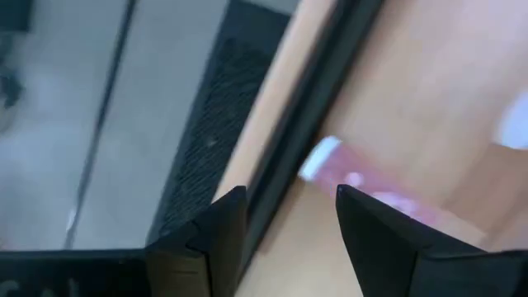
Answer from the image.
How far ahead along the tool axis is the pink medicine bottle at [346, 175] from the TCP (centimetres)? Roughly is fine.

4 centimetres

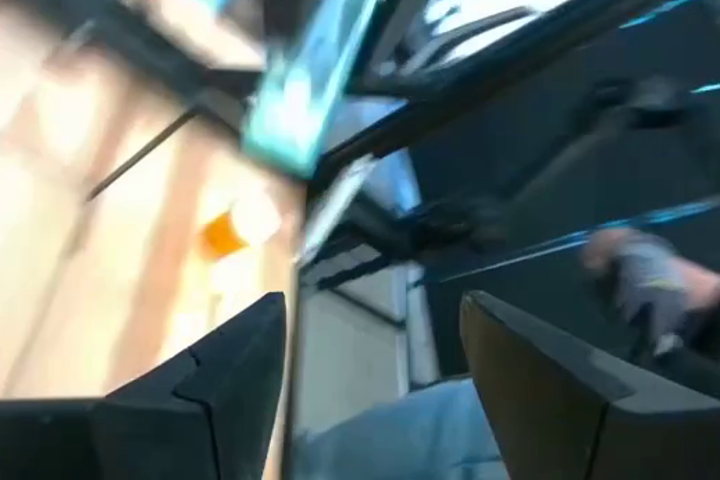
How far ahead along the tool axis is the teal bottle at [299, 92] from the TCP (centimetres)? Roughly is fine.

3 centimetres

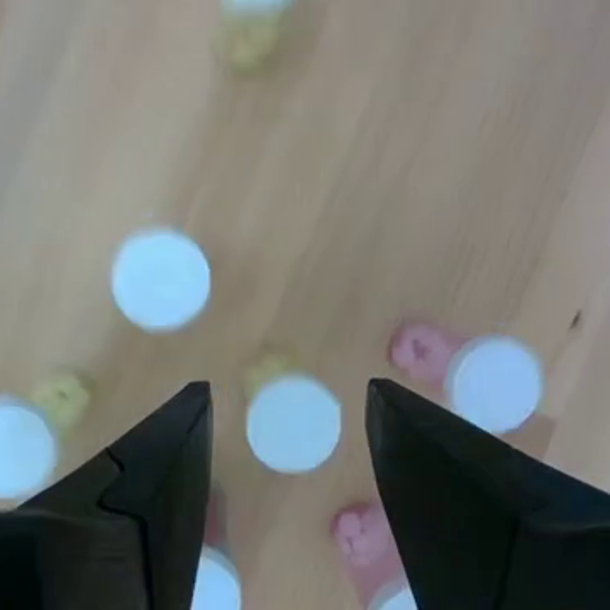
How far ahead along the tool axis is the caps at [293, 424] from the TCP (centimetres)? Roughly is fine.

4 centimetres

